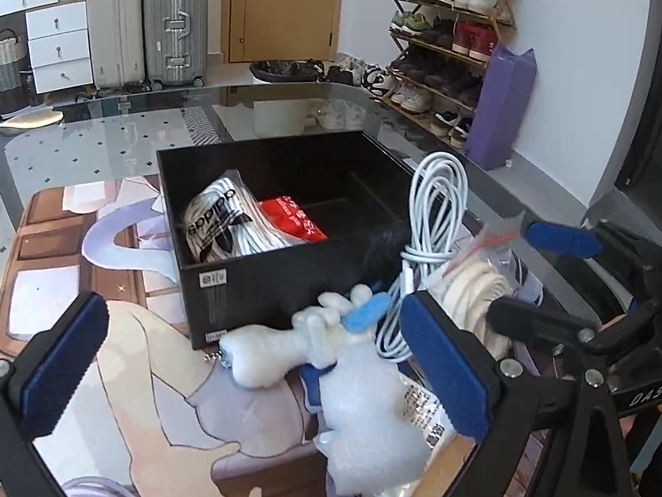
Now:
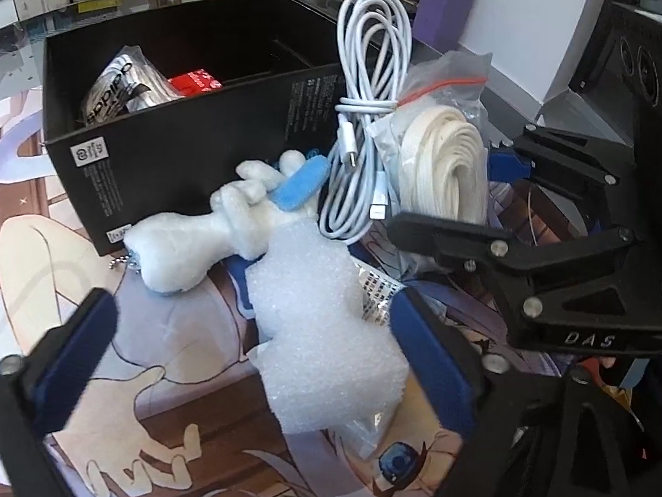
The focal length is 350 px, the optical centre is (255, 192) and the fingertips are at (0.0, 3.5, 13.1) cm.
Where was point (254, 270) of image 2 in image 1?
[326, 379]
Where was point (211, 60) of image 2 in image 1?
[295, 185]
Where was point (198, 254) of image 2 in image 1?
[281, 361]
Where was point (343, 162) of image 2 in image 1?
[401, 299]
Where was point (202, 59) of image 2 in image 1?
[287, 184]
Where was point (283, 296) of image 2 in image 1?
[348, 399]
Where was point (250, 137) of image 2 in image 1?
[331, 272]
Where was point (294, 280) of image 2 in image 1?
[357, 388]
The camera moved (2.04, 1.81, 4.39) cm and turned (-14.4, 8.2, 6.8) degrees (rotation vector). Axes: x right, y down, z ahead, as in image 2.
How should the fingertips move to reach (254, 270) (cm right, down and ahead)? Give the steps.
Match in image 1: (326, 379)
Lens distortion: too large to triangulate
Depth ≈ 12.9 cm
Right of the camera = (x - centre x) * depth / focal length = (254 - 255) * 12.9 / 350 = 0.0 cm
Down from the camera = (y - centre y) * depth / focal length = (270 - 192) * 12.9 / 350 = 2.9 cm
Offset = (right, down, depth) - fingertips = (0.0, 2.9, 12.9) - (0.0, 3.5, 13.1) = (0.0, -0.6, -0.2) cm
If I closed now, would that point be between the fingertips? yes
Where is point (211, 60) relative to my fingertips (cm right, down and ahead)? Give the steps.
Match in image 1: (295, 185)
Lens distortion: too large to triangulate
Depth ≈ 24.6 cm
Right of the camera ≈ -3.3 cm
Down from the camera ≈ -9.8 cm
Offset = (right, down, depth) - fingertips = (-3.3, -9.8, 24.6) - (0.0, 3.5, 13.1) = (-3.3, -13.3, 11.5) cm
If I closed now, would that point be between the fingertips? no
